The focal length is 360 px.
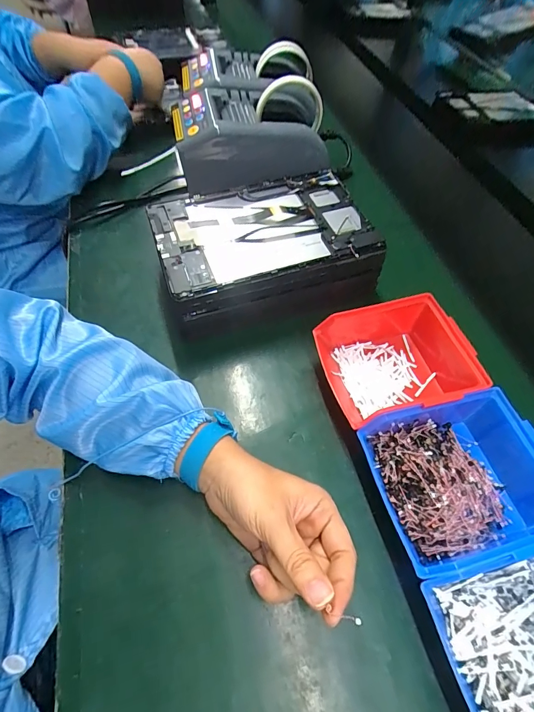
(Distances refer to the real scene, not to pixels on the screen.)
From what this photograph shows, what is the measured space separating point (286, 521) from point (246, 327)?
0.234m

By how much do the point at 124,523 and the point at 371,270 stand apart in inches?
14.15

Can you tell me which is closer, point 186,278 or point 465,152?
point 186,278

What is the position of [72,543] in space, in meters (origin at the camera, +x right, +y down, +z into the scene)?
(-0.167, 0.160, 0.309)

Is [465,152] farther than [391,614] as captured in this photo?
Yes

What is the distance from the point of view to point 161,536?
0.312m

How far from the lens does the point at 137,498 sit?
0.331m

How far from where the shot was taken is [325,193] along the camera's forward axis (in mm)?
446

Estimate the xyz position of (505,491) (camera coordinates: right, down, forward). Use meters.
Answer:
(0.221, 0.126, 0.334)

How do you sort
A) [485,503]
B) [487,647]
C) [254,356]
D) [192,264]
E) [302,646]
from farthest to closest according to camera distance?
1. [254,356]
2. [192,264]
3. [485,503]
4. [302,646]
5. [487,647]

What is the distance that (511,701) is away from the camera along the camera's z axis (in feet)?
0.762

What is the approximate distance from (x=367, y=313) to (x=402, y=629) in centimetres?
27.7

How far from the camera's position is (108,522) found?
318 mm

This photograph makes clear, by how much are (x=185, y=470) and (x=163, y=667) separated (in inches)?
5.52

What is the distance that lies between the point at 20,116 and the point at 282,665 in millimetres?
657

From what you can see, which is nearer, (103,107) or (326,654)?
(326,654)

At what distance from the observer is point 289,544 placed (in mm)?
243

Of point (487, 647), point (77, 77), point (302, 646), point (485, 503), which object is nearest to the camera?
point (487, 647)

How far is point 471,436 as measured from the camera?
365mm

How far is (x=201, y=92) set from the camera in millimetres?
460

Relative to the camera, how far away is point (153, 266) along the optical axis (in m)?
0.491

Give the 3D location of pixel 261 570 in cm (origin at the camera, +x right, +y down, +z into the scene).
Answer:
(-0.4, 15.4, 26.0)

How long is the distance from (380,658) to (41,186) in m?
0.688
